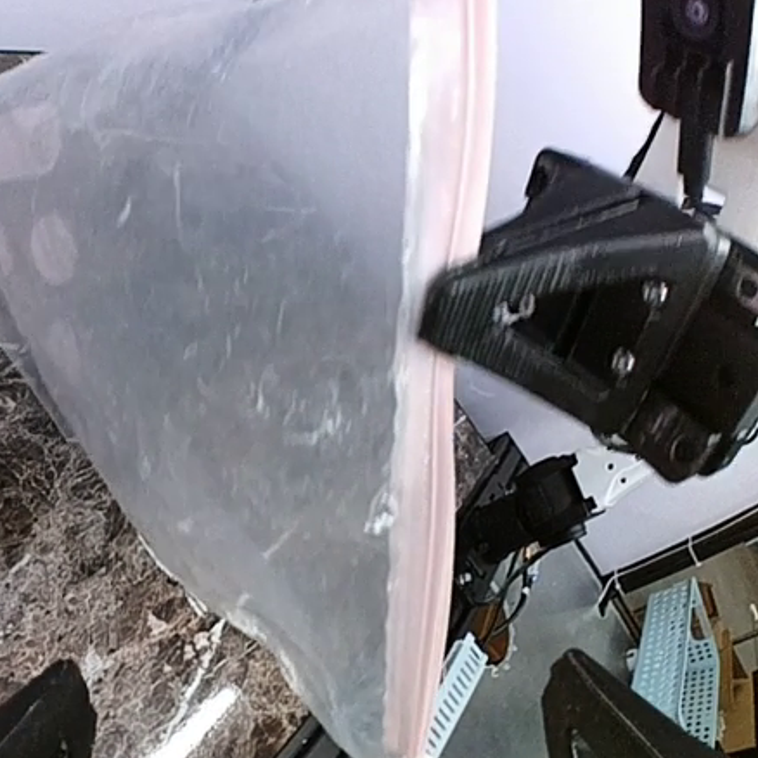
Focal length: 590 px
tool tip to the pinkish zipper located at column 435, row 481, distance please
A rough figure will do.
Something like 6 cm.
